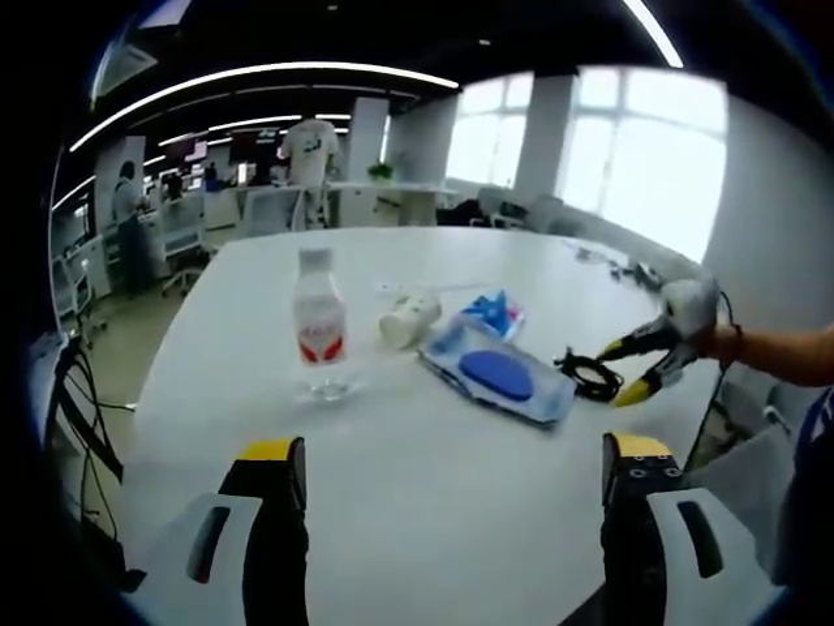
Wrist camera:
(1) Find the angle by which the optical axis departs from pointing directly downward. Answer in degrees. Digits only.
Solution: 60
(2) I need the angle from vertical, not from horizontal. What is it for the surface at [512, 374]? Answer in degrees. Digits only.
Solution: 89
